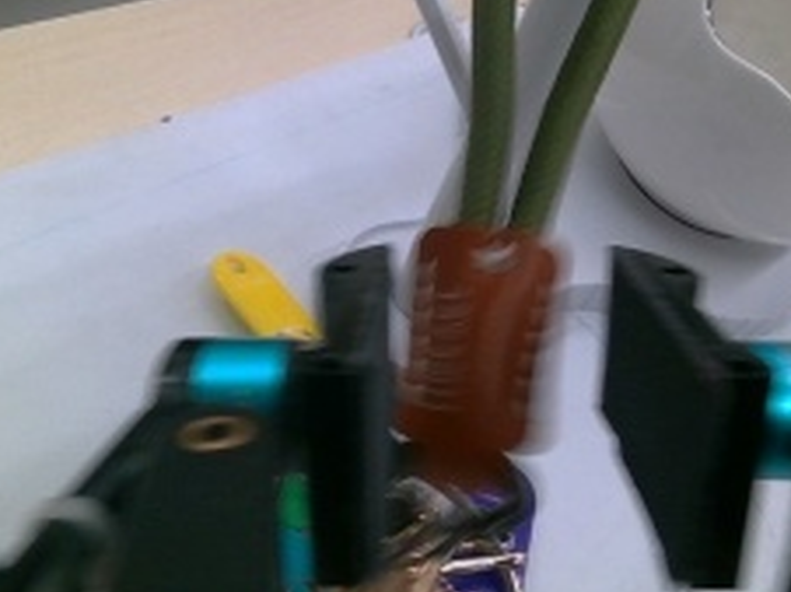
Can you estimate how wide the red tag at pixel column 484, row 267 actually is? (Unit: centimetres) 1.7 cm.
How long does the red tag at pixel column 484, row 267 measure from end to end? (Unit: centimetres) 3.1 cm.
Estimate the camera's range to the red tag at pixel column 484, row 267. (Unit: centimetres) 9.8 cm.
